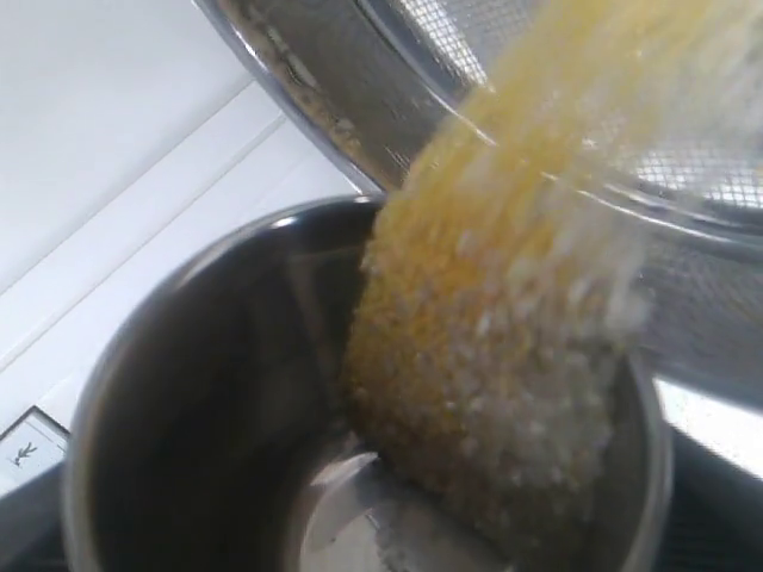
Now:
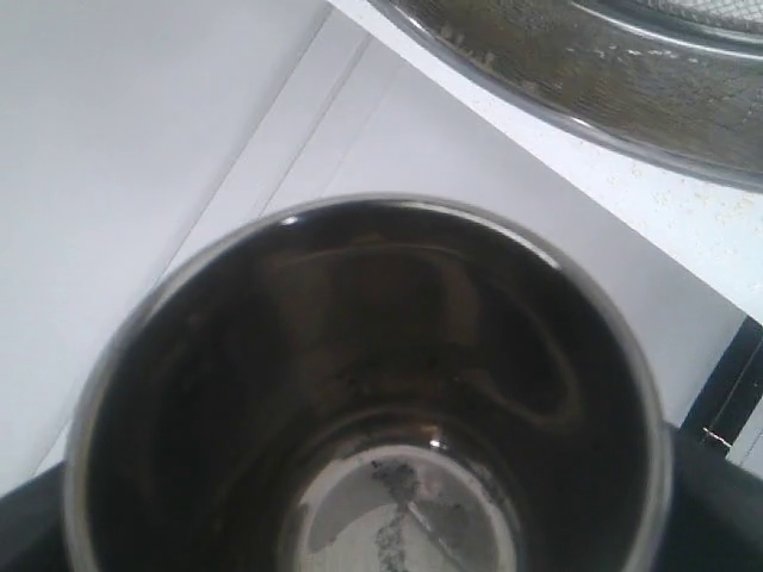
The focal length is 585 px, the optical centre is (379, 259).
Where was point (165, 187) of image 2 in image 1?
[26, 200]
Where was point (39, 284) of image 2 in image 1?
out of view
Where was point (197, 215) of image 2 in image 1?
[55, 238]
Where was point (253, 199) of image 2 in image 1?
[125, 235]
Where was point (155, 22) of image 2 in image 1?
[67, 30]
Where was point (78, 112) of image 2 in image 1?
out of view
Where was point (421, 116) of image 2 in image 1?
[326, 194]
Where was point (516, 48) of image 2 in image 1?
[374, 128]
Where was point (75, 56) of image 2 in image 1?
out of view
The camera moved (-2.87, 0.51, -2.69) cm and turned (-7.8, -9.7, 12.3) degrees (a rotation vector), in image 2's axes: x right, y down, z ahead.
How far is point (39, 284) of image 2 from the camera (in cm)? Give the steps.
Same point in image 1: out of view, so can't triangulate
Estimated depth ≈ 76.6 cm
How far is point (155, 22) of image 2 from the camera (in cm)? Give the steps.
Same point in image 1: (67, 30)
Lens distortion: small
With the camera's turn undone = (67, 30) rotated by (7.8, 9.7, -12.3) degrees = (124, 17)
Disparity in x = 124 - 155 = -31 px
Pixels from centre = 124 - 379 = -255 px
Depth = (focal length × move right - pixels from centre × move ahead) / disparity = (585 × (-2.87) - (-255) × (-2.69)) / (-31) = (-1678.95 - 685.95) / (-31) = -2364.9 / (-31) = 76.3 cm
